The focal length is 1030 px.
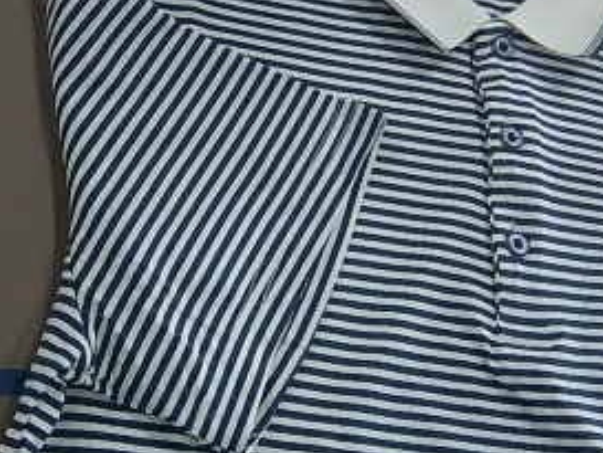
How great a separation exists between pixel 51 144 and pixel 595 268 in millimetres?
242

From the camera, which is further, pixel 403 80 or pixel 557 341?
pixel 403 80

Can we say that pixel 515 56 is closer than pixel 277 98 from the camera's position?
No

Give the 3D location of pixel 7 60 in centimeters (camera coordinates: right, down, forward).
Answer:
(-12.1, -6.9, 42.0)

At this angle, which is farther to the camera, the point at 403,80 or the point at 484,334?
the point at 403,80

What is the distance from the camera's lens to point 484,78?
48.7 cm

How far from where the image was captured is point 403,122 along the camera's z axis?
468 mm

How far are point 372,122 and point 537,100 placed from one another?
0.089 metres

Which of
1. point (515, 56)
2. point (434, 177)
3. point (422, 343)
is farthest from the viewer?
point (515, 56)

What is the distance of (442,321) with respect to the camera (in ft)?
1.417

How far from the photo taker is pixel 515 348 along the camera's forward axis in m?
0.436

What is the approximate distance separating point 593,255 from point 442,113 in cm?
9.1

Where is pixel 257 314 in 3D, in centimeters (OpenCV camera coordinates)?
(-1.7, 3.5, 40.5)

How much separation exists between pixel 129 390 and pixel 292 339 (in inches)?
2.74

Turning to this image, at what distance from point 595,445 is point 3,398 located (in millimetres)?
240

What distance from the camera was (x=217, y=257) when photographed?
1.344 ft

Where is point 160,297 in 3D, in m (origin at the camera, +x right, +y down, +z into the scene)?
(-0.055, 0.027, 0.394)

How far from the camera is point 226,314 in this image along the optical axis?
0.400 metres

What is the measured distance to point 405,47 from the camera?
0.486 meters

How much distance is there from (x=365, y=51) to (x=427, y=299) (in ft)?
0.396

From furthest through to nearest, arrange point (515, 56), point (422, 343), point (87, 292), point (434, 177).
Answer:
point (515, 56) → point (434, 177) → point (422, 343) → point (87, 292)

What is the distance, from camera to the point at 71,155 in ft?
1.331

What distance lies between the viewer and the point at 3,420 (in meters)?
0.363
